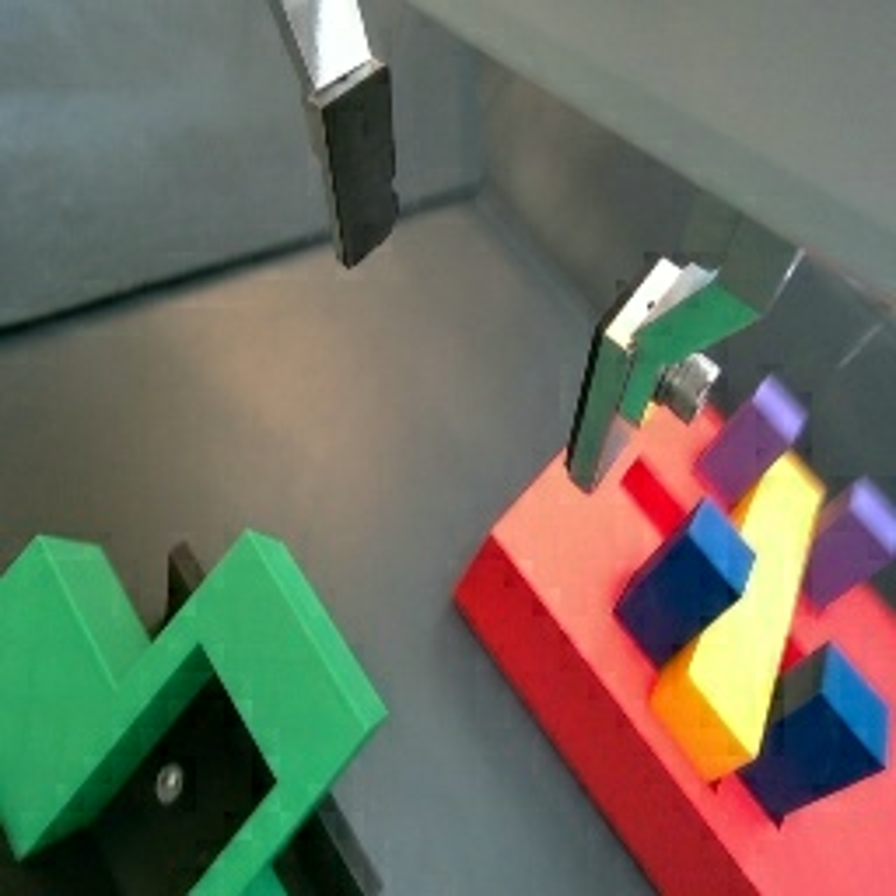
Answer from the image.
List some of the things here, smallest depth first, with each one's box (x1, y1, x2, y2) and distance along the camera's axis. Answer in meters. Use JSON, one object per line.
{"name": "green zigzag block", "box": [0, 532, 385, 896], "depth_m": 0.171}
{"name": "blue block", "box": [742, 644, 889, 822], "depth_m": 0.226}
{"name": "yellow block", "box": [651, 452, 822, 780], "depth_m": 0.237}
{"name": "blue block", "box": [616, 500, 752, 665], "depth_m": 0.241}
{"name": "red block board", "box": [455, 410, 896, 896], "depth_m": 0.271}
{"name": "purple block", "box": [802, 480, 896, 609], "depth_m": 0.319}
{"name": "purple block", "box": [696, 374, 808, 508], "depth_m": 0.333}

